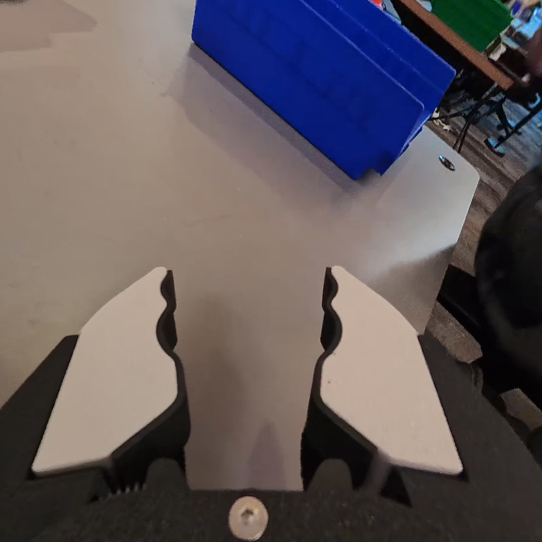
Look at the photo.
Operator: How far back from the lens is the spot at (x=507, y=56)? A rough figure will do. Answer in a sentence.
Robot: It's roughly 1.42 m from the lens.
Operator: Checking: how far is the spot at (x=332, y=411) from my camera right now? A rough figure will do. Tell me briefly.
Robot: 0.07 m.
Operator: From this vantage point, how far off is the spot at (x=304, y=291)? A rough figure will do. Tell me briefly.
Robot: About 0.27 m from the camera.
Operator: What's the distance to the spot at (x=2, y=206) from the camera position? A rough figure will do. Tell me briefly.
Robot: Around 0.19 m.
Operator: Where along the depth axis is the spot at (x=282, y=344), counting from the camera? A rough figure will do. Tell me briefly.
Robot: 0.23 m from the camera.
Operator: How far into the scene is the spot at (x=459, y=11), counting from the camera? A rough figure will do. Tell me briefly.
Robot: Looks like 1.38 m.
Operator: If you stretched a string from the spot at (x=451, y=105) straight to the spot at (x=507, y=56), how long would it be? A rough figure will do. Tell me briefly.
Robot: Just about 2.08 m.
